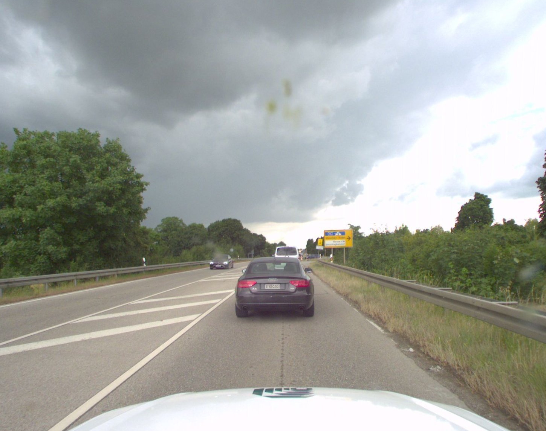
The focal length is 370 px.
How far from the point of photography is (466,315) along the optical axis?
5.76 metres

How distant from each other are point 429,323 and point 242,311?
393 centimetres

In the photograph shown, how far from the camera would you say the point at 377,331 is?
6554 millimetres

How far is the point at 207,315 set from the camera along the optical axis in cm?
862

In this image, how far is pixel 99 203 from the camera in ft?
68.3

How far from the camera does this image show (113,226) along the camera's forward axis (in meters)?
24.3

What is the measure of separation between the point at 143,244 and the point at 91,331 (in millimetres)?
25990

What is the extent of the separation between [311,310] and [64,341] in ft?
15.8

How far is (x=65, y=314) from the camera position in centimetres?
917

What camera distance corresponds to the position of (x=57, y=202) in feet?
64.4

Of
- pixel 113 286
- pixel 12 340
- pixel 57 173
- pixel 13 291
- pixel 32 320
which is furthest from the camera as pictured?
pixel 57 173

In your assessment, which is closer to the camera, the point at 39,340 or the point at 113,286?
the point at 39,340

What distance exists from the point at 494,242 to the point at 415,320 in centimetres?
2402

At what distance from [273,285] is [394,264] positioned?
10831 mm

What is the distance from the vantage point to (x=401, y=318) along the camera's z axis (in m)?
6.96

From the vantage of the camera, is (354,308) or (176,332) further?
(354,308)

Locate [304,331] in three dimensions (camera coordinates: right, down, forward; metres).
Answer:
(0.60, 2.18, 6.74)

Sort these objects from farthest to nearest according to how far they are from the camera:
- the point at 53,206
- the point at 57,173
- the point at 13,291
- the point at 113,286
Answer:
1. the point at 57,173
2. the point at 53,206
3. the point at 113,286
4. the point at 13,291

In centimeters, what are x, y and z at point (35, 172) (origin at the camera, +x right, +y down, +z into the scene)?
(-1310, -224, 2071)

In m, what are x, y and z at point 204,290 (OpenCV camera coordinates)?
(-2.75, 3.04, 14.61)

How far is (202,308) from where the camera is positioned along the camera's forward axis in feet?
32.2

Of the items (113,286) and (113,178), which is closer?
(113,286)

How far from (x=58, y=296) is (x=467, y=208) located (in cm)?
3553
